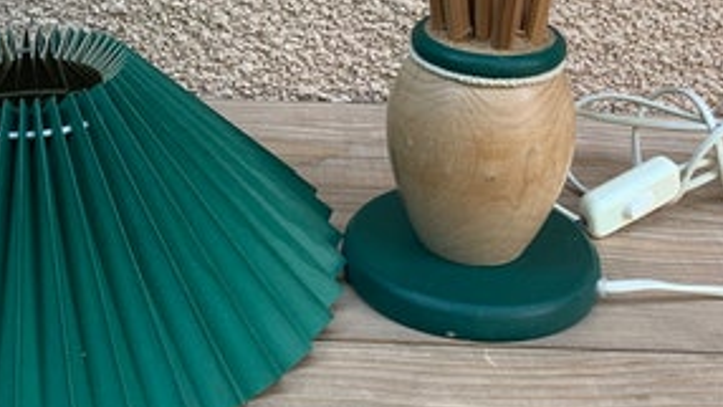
range the green round base at x=468, y=289 to the pleated fabric shade at x=16, y=266 (inches):
8.8
depth reading for the pleated fabric shade at x=16, y=266 (inches):
29.7
dist the point at x=74, y=309 to the light wood pot at x=481, y=145 (inches):
8.0
